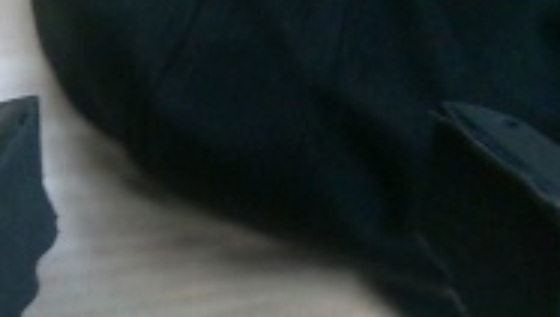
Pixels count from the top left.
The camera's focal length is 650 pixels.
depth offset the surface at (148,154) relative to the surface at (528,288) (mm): 95
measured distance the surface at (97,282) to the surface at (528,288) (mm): 122
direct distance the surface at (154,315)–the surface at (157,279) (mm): 10
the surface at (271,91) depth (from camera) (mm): 186
